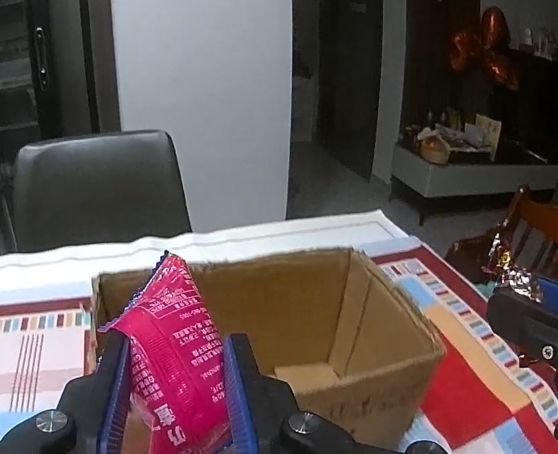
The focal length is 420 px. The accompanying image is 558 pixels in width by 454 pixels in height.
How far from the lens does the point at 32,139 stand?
49.16 inches

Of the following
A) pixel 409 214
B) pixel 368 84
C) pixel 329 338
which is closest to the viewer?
pixel 329 338

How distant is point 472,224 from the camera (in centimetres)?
250.6

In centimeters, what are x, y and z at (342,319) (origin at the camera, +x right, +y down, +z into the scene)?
(6.5, 9.0, 40.3)

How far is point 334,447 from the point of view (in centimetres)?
7.3

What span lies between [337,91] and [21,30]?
8.564 ft

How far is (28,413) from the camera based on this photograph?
325 mm

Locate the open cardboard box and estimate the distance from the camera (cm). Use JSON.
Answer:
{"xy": [391, 368], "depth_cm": 24.4}

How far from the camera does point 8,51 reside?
107.2 centimetres

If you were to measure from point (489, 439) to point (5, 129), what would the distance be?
1542mm

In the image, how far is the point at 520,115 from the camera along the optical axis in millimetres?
2581

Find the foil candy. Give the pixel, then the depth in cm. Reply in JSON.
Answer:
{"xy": [509, 267], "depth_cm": 15.3}

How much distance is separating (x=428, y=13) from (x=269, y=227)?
7.253 ft

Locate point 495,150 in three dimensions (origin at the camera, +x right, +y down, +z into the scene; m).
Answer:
(1.455, -0.494, 2.439)

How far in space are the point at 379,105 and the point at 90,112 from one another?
2.04m

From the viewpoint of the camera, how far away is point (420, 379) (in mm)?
260

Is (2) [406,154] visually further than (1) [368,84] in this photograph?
No

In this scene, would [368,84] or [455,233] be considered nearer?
[455,233]

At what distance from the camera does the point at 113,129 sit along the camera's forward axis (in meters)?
1.24

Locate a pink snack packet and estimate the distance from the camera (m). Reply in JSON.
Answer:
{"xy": [179, 368], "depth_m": 0.109}
